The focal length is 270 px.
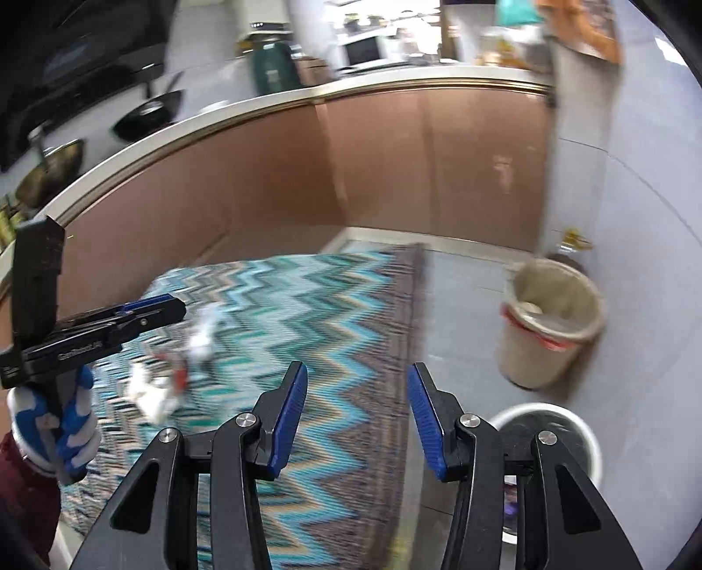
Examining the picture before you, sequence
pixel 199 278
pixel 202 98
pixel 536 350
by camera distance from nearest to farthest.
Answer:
pixel 199 278
pixel 536 350
pixel 202 98

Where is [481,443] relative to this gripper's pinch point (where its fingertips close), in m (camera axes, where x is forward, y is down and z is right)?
(-0.066, 0.005, 0.034)

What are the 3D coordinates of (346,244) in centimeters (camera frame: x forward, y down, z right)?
(137.0, -27.9, -5.7)

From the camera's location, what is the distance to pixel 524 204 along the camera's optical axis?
32.77 inches

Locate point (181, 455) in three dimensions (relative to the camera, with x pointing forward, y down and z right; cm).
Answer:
(5.6, 4.5, -5.1)

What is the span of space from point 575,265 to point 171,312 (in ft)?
2.942

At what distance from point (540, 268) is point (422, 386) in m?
0.699

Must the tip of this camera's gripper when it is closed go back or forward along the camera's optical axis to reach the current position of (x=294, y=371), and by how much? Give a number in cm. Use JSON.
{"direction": "back", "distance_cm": 2.7}

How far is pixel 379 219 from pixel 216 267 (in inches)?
34.80

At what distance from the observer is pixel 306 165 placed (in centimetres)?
98.6

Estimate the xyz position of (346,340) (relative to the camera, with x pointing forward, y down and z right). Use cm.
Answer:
(29.5, 4.5, -1.2)

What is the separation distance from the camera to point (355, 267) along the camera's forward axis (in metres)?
0.386

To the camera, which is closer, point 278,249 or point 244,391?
point 244,391

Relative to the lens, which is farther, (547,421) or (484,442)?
(547,421)

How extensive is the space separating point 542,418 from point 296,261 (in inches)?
19.91

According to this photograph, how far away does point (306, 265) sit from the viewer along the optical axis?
0.412m

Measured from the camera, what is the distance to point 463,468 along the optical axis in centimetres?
6.2

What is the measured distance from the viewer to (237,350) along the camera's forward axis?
0.313 m

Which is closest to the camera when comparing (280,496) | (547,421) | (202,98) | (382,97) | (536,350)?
(280,496)

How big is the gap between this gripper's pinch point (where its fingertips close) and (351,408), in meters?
0.119

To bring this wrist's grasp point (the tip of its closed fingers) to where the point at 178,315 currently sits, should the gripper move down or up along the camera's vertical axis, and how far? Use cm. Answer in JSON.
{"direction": "up", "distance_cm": 2.4}

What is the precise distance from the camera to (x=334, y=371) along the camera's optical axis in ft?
0.874

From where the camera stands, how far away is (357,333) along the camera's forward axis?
0.980 ft

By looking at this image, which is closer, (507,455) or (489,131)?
(507,455)

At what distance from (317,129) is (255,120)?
334 mm

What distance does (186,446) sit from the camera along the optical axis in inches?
2.44

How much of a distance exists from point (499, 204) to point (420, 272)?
0.785 m
